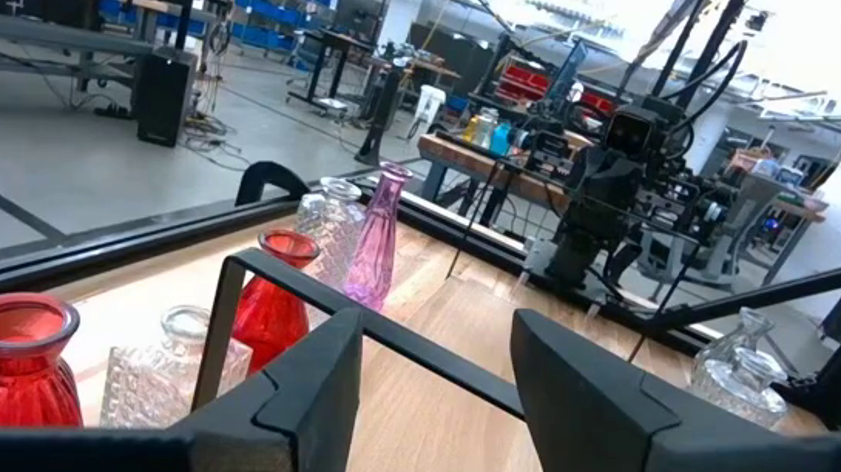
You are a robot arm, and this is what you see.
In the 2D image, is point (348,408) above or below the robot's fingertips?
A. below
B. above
A
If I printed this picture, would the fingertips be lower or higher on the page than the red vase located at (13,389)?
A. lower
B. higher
B
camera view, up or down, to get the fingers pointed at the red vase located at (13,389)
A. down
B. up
A
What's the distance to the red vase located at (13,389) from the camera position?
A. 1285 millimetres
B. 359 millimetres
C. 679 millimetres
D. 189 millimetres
D
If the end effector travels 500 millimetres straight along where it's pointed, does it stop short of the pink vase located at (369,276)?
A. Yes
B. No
B
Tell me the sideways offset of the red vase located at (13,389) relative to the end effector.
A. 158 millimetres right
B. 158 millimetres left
B
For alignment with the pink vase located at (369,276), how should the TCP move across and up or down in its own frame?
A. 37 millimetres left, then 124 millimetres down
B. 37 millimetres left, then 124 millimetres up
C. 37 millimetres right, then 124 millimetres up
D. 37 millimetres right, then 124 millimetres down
A
